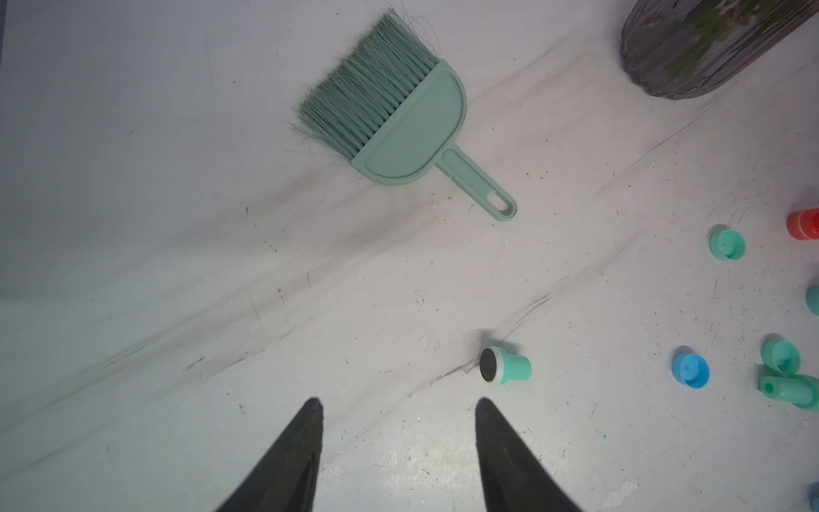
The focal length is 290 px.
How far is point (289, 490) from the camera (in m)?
0.069
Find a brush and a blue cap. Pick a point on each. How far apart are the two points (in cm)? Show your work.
Brush: pixel (385, 111), depth ≈ 24.6 cm
Blue cap: pixel (689, 367), depth ≈ 24.6 cm
Difference in the image plane ≈ 33.2 cm
Depth difference = 24.6 - 24.6 = 0.0 cm
Total distance = √(difference in the image plane² + depth difference²) = √(33.2² + 0.0²) = 33.2 cm
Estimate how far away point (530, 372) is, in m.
0.223
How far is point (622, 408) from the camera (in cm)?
24.1
